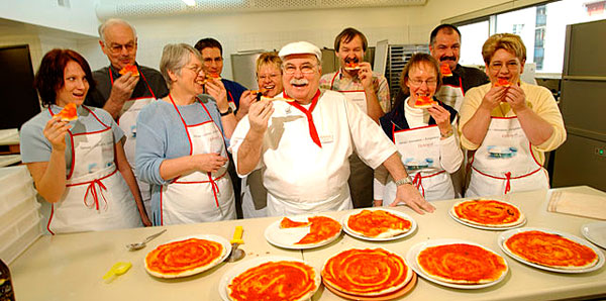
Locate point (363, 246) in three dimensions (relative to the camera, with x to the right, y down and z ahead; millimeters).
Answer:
(265, 425, 1534)

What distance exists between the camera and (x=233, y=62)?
22.3ft

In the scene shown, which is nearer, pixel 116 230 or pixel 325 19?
pixel 116 230

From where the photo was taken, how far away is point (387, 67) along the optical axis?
6.61 metres

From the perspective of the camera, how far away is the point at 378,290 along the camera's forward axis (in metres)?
1.18

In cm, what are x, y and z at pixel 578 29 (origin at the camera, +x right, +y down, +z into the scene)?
(314, -138, 397)

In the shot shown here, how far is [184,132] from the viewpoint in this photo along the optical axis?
2.16 m

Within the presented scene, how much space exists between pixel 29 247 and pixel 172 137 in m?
0.88

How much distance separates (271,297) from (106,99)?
224 centimetres

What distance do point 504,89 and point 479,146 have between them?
1.39 feet

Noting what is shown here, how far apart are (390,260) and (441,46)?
2221mm

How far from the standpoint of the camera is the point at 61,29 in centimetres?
536

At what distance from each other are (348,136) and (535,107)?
4.14 ft

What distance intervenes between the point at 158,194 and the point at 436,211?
1669 millimetres

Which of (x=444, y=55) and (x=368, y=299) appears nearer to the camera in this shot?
(x=368, y=299)

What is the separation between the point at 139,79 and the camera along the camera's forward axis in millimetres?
2764

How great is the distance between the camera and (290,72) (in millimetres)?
2131

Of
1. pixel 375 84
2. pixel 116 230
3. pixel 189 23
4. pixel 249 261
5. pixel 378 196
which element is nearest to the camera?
pixel 249 261

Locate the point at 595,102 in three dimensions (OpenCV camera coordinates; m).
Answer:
(3.25, -0.53, 3.87)

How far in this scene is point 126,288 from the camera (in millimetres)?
1312

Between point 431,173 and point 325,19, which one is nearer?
point 431,173

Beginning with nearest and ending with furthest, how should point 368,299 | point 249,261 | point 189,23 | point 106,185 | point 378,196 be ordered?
point 368,299 < point 249,261 < point 106,185 < point 378,196 < point 189,23

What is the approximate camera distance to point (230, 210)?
232cm
